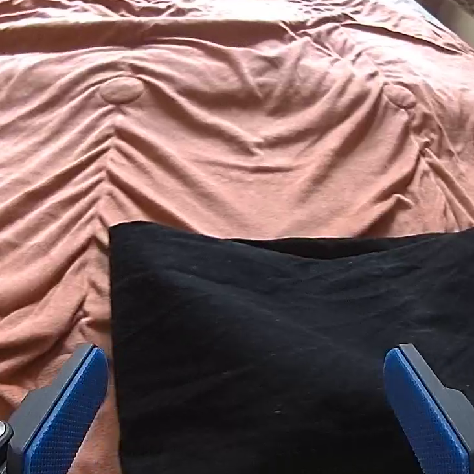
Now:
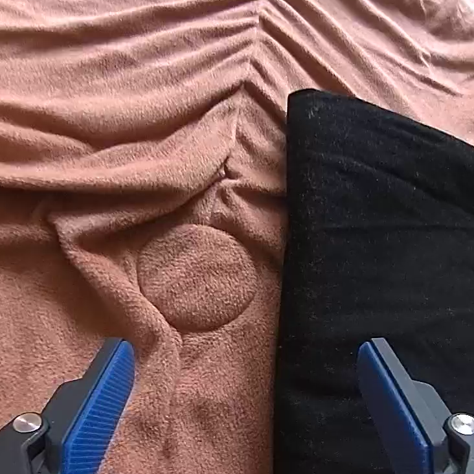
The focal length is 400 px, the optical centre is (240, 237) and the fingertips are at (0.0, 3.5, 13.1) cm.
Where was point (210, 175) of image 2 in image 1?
[68, 320]
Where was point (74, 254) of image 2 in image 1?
out of view
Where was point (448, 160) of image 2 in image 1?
[228, 254]
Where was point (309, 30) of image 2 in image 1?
[146, 166]
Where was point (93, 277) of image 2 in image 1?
[10, 399]
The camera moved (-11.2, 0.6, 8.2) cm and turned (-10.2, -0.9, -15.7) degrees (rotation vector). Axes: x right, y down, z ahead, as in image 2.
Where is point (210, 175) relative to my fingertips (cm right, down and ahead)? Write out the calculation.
In image 1: (68, 320)
Lens distortion: too large to triangulate
Estimated depth: about 18.8 cm
Right of the camera = (x - centre x) * depth / focal length = (210 - 240) * 18.8 / 400 = -1.4 cm
Down from the camera = (y - centre y) * depth / focal length = (175 - 237) * 18.8 / 400 = -2.9 cm
Offset = (right, down, depth) - fingertips = (-1.4, -2.9, 18.8) - (0.0, 3.5, 13.1) = (-1.4, -6.4, 5.7) cm
Is that point where the fingertips would close? no
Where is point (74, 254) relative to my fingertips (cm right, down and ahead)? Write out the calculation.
In image 1: out of view, so can't triangulate
Estimated depth: about 15.5 cm
Right of the camera: about -6.9 cm
Down from the camera: about 0.7 cm
Offset = (right, down, depth) - fingertips = (-6.9, 0.7, 15.5) - (0.0, 3.5, 13.1) = (-6.9, -2.8, 2.4) cm
Is that point where the fingertips would close? no
